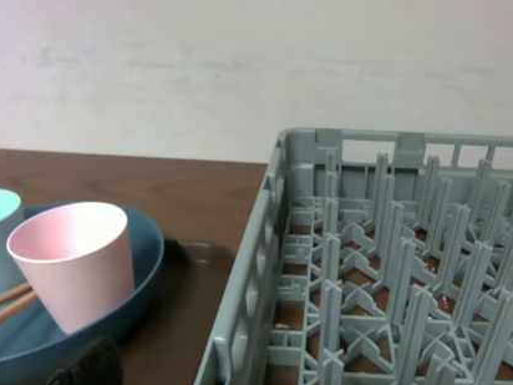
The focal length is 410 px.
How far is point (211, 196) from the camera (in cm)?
52.1
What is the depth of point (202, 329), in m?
0.325
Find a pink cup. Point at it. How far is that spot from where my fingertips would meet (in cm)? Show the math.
Where the fingertips would meet: at (310, 371), depth ≈ 9.5 cm
Pink cup: at (89, 290), depth ≈ 27.3 cm
Forward = object depth − fingertip depth = 27.3 − 9.5 = 17.8 cm
Right of the fingertips ≈ -15.1 cm
Down from the fingertips ≈ 1.2 cm
Distance = √(forward² + right² + down²) = √(17.8² + (-15.1)² + 1.2²) = 23.4 cm
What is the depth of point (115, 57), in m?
0.551
